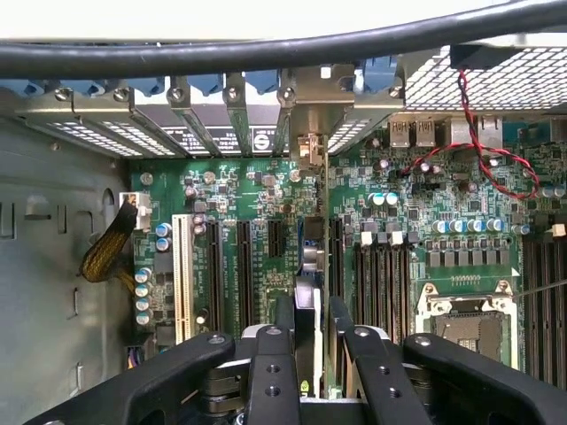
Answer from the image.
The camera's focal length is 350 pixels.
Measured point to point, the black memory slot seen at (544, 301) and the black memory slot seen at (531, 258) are 33 millimetres apart.
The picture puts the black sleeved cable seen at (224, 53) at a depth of 86 millimetres.
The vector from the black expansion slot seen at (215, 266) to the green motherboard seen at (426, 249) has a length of 147 millimetres.
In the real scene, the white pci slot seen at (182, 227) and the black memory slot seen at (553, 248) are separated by 260 millimetres, point to point.
